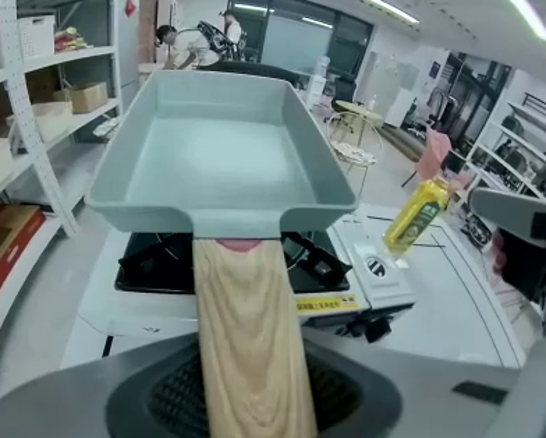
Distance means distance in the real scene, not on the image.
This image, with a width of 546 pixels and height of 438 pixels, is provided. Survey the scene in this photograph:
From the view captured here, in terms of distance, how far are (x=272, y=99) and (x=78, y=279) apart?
4.381 ft

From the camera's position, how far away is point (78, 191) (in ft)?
3.508

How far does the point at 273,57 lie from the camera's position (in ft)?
14.235

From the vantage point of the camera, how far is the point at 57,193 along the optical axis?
0.845 m

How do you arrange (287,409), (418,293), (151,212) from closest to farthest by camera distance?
1. (287,409)
2. (151,212)
3. (418,293)

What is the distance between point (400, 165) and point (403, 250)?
3866 millimetres

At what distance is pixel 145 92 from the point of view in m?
0.144

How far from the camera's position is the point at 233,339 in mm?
68

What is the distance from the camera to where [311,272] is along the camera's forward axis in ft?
0.658

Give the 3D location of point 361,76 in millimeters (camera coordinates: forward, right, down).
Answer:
(4604, 2275, -3532)

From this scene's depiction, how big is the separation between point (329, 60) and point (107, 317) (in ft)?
18.916

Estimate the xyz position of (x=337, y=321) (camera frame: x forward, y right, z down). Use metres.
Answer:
(0.184, 0.062, 0.095)

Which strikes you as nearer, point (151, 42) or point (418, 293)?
point (418, 293)

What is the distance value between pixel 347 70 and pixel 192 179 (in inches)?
240.21

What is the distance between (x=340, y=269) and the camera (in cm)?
19.3

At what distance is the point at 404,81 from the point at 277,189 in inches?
249.25

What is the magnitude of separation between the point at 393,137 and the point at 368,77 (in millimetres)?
1543

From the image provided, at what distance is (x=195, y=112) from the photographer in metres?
0.186

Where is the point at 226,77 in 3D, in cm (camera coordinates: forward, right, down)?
(17.9, -4.2, -13.8)

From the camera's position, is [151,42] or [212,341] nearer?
[212,341]

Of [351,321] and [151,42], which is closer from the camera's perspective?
[351,321]

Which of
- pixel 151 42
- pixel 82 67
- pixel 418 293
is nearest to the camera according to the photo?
pixel 418 293

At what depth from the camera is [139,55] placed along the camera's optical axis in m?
2.510
